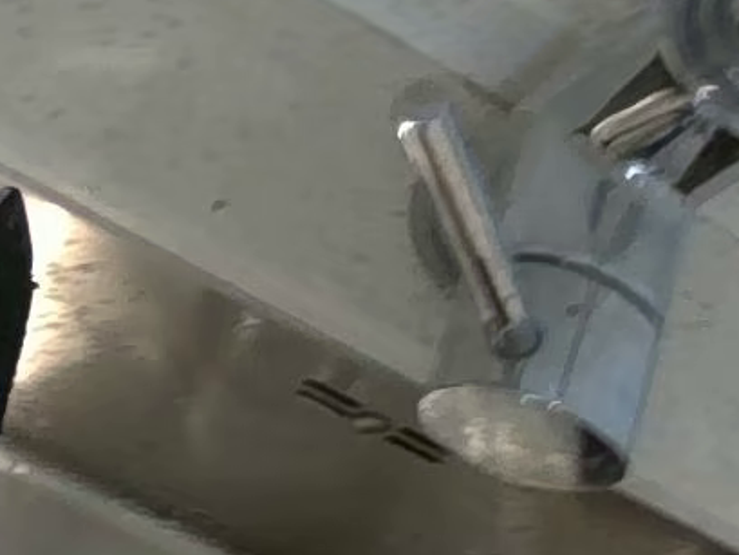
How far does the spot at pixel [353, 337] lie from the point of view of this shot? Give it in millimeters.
315
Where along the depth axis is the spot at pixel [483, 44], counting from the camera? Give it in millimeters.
341
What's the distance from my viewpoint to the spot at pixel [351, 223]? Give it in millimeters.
323
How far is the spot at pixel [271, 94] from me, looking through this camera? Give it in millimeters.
326
